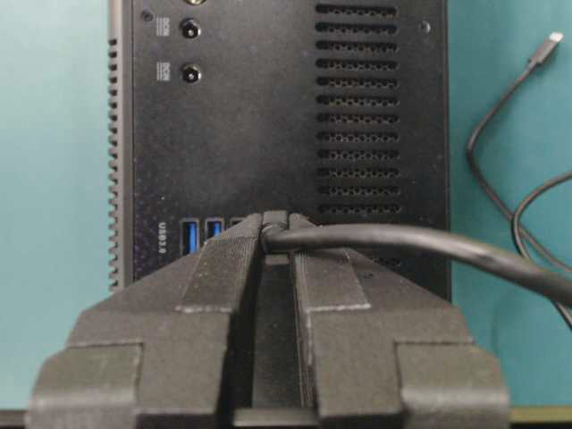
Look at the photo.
Question: Is distance camera to the PC box seen at (269, 117) smaller than 10 cm? Reply YES or NO.
Answer: NO

Question: Locate the teal table with one point.
Answer: (54, 224)

